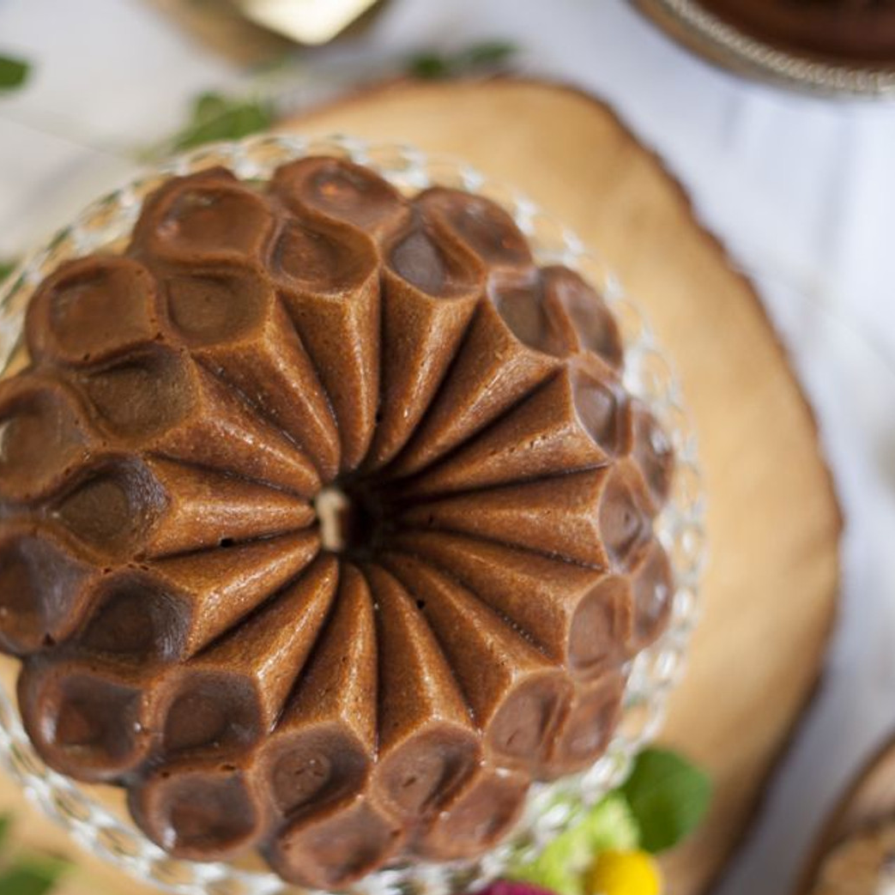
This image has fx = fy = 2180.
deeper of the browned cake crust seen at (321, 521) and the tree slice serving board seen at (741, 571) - The tree slice serving board
